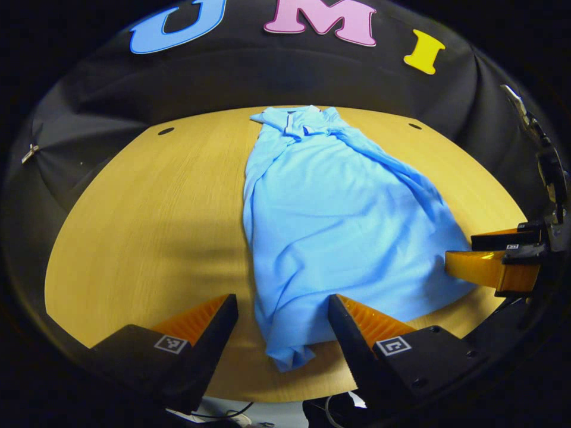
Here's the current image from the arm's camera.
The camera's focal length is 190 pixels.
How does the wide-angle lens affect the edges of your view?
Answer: They look curved, with dark corners.
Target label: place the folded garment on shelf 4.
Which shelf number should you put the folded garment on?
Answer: Shelf 4
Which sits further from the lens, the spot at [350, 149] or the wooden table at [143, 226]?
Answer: The spot at [350, 149]
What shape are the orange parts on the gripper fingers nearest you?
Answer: Roughly triangular, like wedges
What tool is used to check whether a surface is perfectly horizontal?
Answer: A spirit level
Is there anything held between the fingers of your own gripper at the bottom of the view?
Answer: The edge of the blue cloth is by the right finger, but nothing looks clearly gripped between the two.
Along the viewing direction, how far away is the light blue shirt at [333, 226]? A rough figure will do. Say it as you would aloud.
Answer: Eight inches
